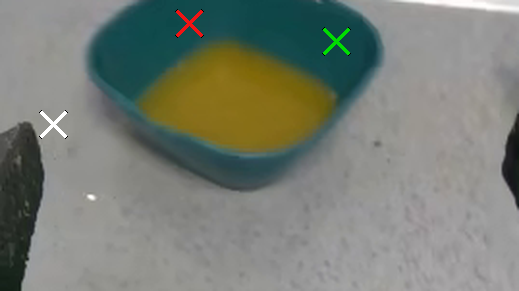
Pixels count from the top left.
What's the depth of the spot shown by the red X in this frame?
The spot shown by the red X sits about 600 millimeters away.
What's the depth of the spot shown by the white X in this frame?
I'd estimate 558 millimeters.
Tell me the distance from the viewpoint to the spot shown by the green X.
I'd estimate 570 millimeters.
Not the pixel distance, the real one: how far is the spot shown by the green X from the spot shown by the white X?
Roughly 268 millimeters.
